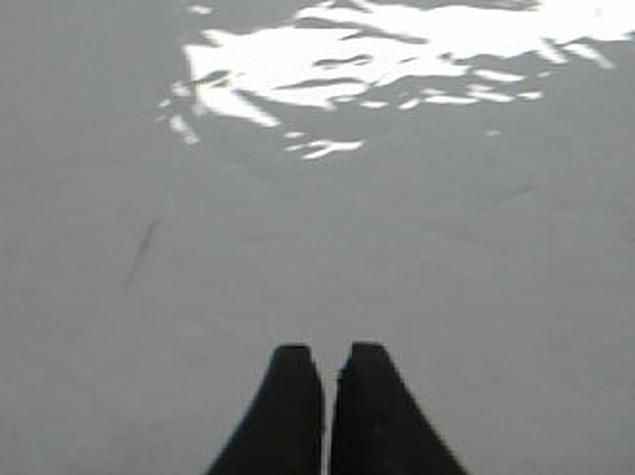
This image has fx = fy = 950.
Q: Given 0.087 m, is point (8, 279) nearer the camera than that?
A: No
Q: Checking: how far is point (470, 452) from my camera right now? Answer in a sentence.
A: The depth is 0.206 m.
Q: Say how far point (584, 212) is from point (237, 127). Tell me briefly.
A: roughly 0.086 m
